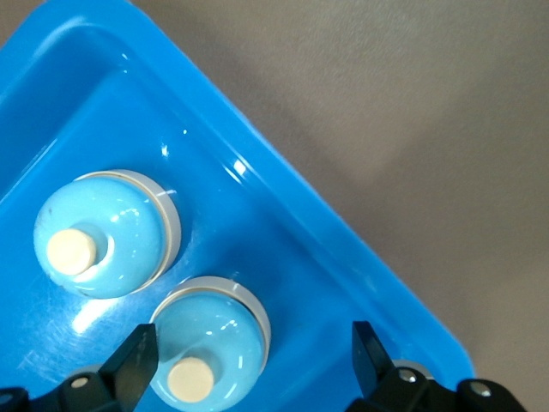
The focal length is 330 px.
Quick one: lateral offset from the jaws to the tray at pixel (99, 93)? Tell me briefly.
=> Maybe 7.8 cm left.
From the end effector's own viewpoint, up or down to point at the cream button at pixel (71, 251)? Tell me briefly.
=> Up from the camera's view.
is the cream button at pixel (71, 251) on the gripper's right side
Yes or no?
=> no
Along the viewing direction, how far away is the cream button at pixel (71, 251)? Tell me briefly.
=> 13.2 cm, roughly.
